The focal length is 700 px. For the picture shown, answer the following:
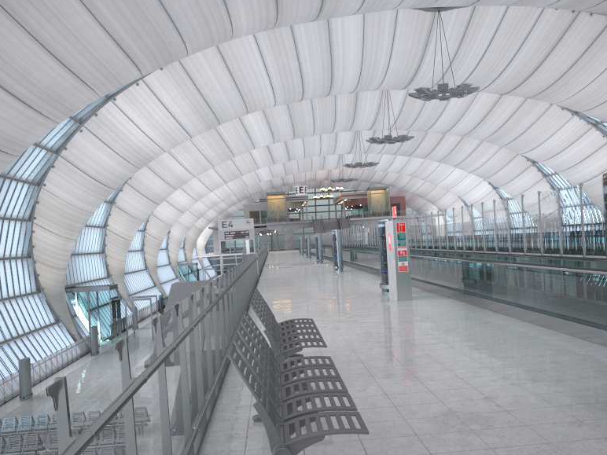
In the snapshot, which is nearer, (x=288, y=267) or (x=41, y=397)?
(x=41, y=397)

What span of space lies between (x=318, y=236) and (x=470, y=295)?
97.2 ft

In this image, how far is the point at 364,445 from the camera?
4.90 metres

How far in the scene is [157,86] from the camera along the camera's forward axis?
40950mm

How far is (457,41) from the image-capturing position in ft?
139

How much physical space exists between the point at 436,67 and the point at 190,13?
22.6 metres

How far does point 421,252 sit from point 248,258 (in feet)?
22.6

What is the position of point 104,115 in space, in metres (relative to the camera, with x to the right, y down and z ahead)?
(-11.44, -6.49, 41.10)

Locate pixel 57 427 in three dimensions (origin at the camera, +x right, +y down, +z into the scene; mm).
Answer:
(-791, 645, 2291)

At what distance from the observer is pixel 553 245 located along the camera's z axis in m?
13.5

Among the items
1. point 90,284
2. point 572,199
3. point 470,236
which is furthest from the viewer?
point 90,284

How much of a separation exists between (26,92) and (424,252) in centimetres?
1563

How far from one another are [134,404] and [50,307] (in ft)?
147

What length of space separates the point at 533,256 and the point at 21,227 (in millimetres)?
35590

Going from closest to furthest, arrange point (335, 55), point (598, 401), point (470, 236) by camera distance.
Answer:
point (598, 401)
point (470, 236)
point (335, 55)

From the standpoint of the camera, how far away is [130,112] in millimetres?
41754

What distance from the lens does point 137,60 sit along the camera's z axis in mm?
28347

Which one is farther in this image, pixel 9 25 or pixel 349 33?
pixel 349 33

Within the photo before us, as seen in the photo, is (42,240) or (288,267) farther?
(42,240)

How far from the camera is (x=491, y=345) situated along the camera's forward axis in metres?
8.74

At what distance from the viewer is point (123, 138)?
4315 centimetres

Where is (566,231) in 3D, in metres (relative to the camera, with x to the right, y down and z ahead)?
(4.94, 0.07, 12.84)

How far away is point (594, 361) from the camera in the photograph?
7254mm
